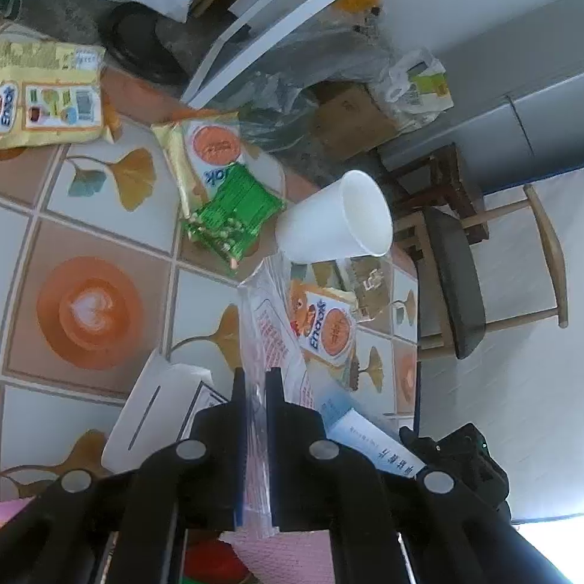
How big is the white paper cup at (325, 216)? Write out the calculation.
Physical size ≈ 10.0 cm
Endpoints: (277, 221), (389, 211)
Size in the image = √((389 - 277)² + (221 - 211)²) = 112 px
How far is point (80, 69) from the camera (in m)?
0.201
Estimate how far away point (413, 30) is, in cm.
147.2
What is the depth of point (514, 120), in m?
1.215
